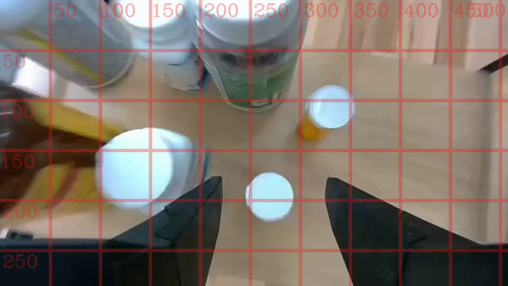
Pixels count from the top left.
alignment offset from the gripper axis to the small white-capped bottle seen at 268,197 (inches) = left by 0.1, down by 0.9
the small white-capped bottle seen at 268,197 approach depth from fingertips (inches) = 1.1
